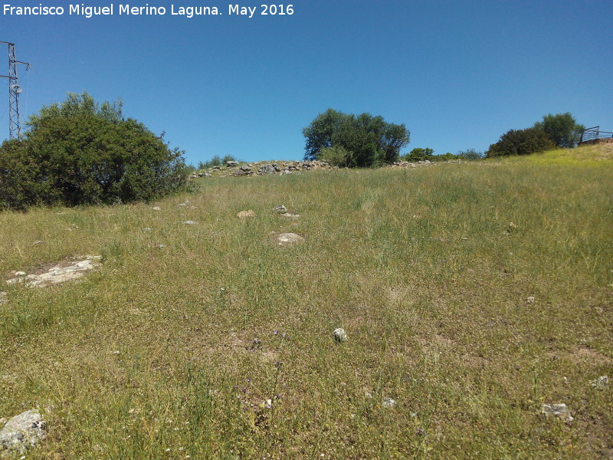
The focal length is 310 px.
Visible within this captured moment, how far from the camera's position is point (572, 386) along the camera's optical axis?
2.71m

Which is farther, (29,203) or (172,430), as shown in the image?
(29,203)

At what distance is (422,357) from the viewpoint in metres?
3.12

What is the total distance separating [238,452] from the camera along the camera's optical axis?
2.12 metres

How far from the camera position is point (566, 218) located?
23.5ft

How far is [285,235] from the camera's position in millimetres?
6922

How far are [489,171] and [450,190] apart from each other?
510 cm

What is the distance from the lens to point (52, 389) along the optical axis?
8.52ft

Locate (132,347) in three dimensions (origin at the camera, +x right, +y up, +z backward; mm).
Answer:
(-1830, -1234, -3209)

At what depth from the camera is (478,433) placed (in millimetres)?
2258

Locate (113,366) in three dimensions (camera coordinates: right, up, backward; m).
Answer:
(-1.82, -1.29, -2.89)

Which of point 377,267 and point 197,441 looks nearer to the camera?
point 197,441

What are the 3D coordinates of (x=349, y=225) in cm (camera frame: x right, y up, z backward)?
(104, 10, -737)

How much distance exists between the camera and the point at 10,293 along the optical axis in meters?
4.27

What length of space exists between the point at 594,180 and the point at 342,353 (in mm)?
13666

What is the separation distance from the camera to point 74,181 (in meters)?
10.9

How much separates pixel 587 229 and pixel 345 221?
511 centimetres

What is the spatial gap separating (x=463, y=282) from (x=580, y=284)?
1646mm

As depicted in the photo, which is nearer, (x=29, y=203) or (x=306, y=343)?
(x=306, y=343)

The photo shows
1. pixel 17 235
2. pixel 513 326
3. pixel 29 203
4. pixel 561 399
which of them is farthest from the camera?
pixel 29 203

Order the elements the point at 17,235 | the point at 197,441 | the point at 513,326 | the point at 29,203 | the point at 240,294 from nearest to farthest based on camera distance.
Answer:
1. the point at 197,441
2. the point at 513,326
3. the point at 240,294
4. the point at 17,235
5. the point at 29,203

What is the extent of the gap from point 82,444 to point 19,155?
12916 millimetres

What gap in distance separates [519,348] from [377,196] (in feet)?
22.5
